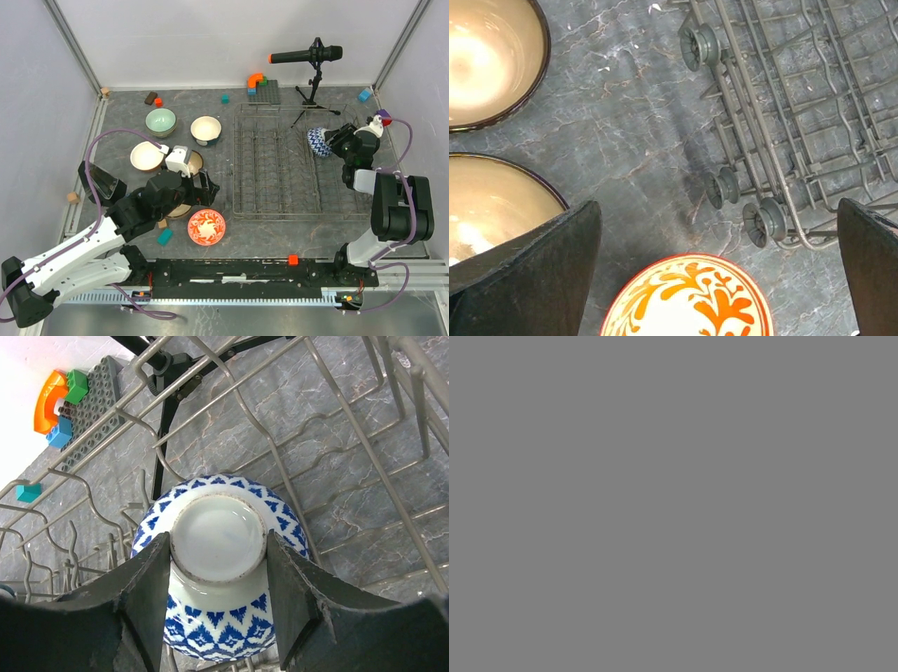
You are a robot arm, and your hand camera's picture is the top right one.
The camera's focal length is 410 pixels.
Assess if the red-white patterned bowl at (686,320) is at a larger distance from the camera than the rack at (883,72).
no
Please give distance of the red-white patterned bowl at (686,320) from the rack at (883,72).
31.2 cm
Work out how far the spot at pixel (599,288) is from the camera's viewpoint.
30.6 cm
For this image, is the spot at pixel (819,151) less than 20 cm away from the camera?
no
